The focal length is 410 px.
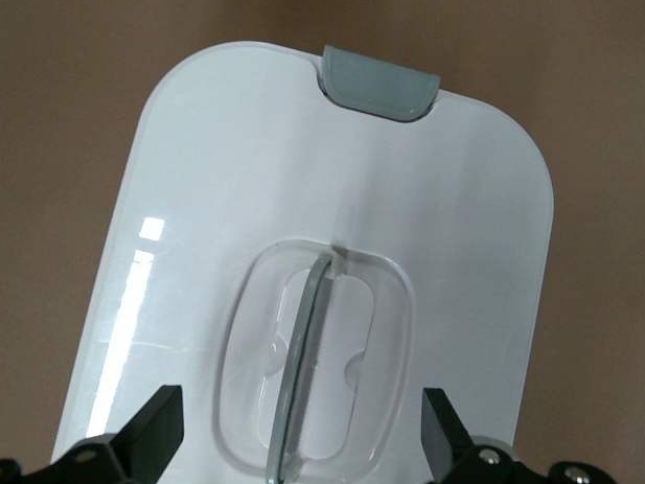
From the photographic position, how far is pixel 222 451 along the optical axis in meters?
0.214

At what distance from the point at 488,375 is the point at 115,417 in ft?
0.652

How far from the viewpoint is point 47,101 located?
1.118 ft

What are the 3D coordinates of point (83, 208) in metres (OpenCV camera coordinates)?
(-0.200, -0.028, 0.340)

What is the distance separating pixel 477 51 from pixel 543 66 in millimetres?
66

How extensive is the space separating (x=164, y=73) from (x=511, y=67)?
315mm

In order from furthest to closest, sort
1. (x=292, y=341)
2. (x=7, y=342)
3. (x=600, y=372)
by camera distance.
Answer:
(x=600, y=372), (x=7, y=342), (x=292, y=341)

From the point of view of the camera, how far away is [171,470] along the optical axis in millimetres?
210

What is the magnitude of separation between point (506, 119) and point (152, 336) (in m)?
0.229

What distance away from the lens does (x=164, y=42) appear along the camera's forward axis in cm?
35.0

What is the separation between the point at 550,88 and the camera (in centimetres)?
37.8

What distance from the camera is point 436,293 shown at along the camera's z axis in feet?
0.739

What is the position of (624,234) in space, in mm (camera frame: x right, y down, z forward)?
(291, -7, 382)

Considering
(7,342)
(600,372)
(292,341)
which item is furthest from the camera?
(600,372)

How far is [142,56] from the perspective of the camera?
13.72 inches

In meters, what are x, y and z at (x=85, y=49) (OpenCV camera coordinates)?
(-0.201, -0.163, 0.345)

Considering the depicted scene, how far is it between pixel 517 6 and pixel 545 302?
280 mm

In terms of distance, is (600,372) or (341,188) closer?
(341,188)

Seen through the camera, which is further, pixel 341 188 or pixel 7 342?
pixel 7 342

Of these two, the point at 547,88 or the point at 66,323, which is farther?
the point at 547,88

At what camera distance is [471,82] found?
37.2 cm

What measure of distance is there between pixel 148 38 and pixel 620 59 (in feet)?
1.441

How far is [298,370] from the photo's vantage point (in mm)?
212
